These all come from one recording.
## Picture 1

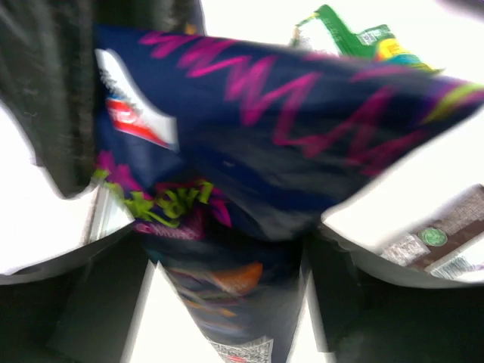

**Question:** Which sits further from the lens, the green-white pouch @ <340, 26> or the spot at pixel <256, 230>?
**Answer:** The green-white pouch @ <340, 26> is farther.

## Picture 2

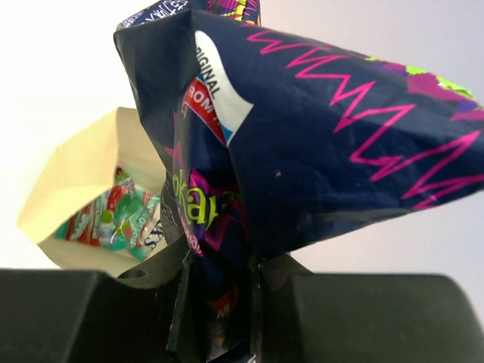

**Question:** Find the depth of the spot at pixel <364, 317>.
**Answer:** Depth: 3.1 cm.

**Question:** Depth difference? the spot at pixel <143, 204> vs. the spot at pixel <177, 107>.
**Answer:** The gap is 33.2 cm.

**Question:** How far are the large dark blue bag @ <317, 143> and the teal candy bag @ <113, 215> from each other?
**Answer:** It comes to 39.8 cm.

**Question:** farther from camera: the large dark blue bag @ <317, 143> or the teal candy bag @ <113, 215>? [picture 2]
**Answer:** The teal candy bag is further.

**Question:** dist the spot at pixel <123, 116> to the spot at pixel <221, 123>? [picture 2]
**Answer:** They're about 16.7 cm apart.

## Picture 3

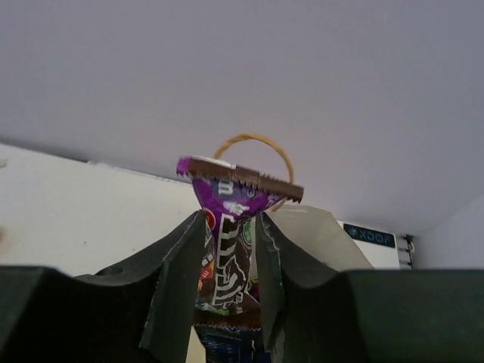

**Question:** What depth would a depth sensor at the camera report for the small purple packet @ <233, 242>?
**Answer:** I'd estimate 15.4 cm.

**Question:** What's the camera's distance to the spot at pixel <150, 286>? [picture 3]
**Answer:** Maybe 6.3 cm.

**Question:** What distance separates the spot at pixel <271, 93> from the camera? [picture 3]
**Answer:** I'd estimate 41.7 cm.

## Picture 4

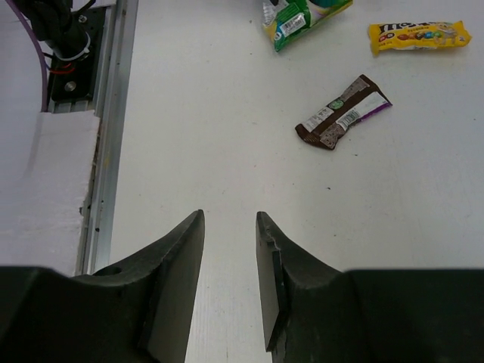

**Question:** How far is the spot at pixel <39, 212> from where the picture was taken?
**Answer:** It's 42.5 cm away.

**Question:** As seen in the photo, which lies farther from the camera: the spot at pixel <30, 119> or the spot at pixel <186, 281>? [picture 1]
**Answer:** That would be the spot at pixel <186, 281>.

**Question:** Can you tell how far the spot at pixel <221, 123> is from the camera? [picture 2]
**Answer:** Depth: 6.8 cm.

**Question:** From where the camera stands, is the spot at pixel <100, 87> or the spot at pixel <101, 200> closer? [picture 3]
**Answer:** The spot at pixel <100, 87>, it seems.

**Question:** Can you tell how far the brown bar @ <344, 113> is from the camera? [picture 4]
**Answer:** 39.6 cm from the camera.

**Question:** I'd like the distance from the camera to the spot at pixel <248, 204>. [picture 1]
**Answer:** Somewhere near 7.5 cm.

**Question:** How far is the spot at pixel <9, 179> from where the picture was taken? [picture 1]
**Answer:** The depth is 39.7 cm.

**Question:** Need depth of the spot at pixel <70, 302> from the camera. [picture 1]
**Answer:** Close to 7.1 cm.

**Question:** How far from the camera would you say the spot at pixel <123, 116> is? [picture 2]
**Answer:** It's roughly 21.1 cm from the lens.

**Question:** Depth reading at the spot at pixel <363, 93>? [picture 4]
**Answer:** 40.7 cm, roughly.

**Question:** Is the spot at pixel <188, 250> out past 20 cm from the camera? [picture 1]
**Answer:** no

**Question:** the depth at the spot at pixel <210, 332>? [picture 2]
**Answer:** Looks like 9.7 cm.

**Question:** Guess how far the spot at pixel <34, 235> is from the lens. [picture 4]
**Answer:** 41.3 cm.

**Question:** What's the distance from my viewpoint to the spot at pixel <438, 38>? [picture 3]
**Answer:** The depth is 32.0 cm.

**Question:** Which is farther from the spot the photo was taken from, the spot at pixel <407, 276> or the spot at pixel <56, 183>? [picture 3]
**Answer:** The spot at pixel <56, 183>.

